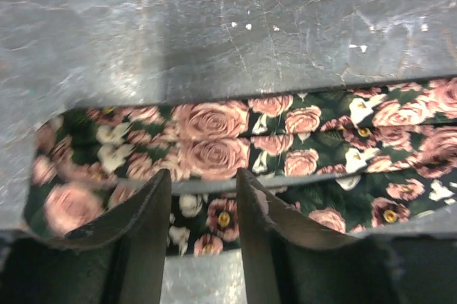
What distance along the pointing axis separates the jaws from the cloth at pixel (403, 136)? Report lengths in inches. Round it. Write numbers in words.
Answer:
One inch
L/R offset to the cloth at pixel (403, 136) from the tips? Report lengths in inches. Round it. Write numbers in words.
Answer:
Four inches to the right
